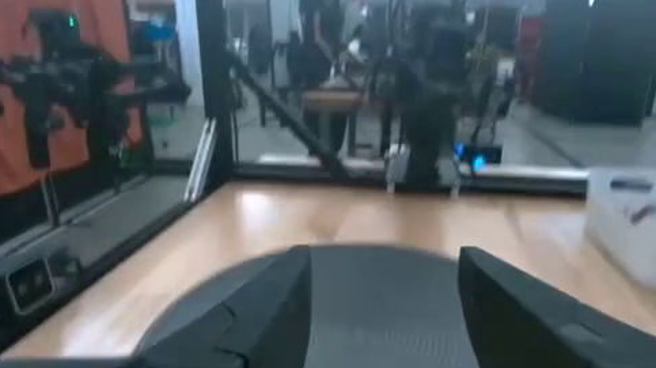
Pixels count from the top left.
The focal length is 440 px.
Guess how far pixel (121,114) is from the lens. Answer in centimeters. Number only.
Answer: 82.8
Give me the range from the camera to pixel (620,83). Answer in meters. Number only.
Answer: 4.453
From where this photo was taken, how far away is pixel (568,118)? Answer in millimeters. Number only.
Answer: 4779
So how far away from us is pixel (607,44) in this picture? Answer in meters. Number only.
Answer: 4.402
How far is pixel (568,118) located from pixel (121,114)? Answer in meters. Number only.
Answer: 5.050
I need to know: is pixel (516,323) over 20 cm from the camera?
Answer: no
